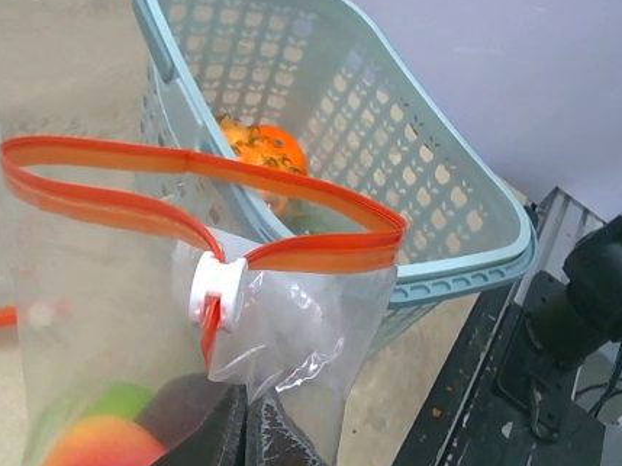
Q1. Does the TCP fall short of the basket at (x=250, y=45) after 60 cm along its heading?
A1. No

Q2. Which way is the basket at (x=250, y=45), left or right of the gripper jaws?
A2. left

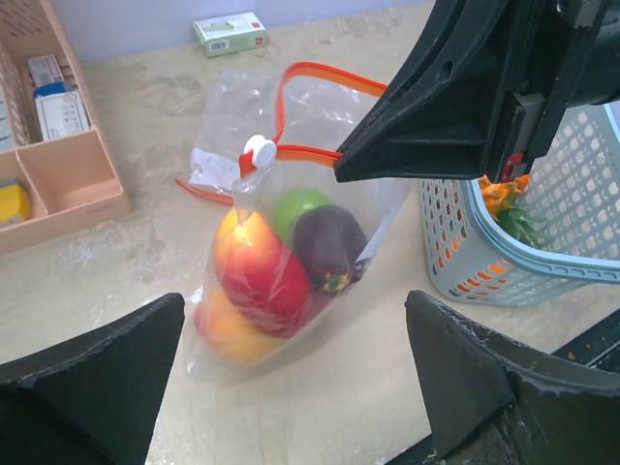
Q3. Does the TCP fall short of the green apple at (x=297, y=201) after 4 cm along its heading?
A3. Yes

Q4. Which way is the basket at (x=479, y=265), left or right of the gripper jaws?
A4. right

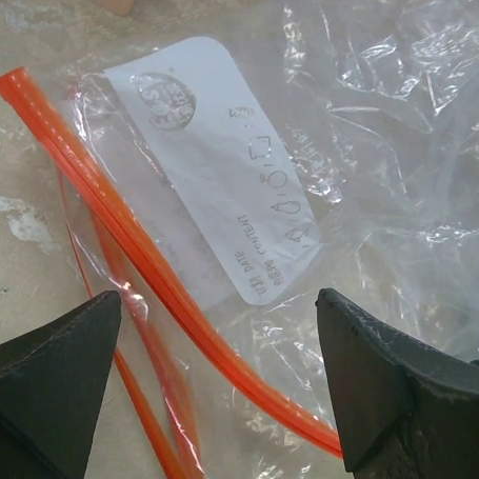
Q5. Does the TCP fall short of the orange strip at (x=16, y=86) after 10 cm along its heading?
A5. No

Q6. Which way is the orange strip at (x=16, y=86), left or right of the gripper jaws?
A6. left

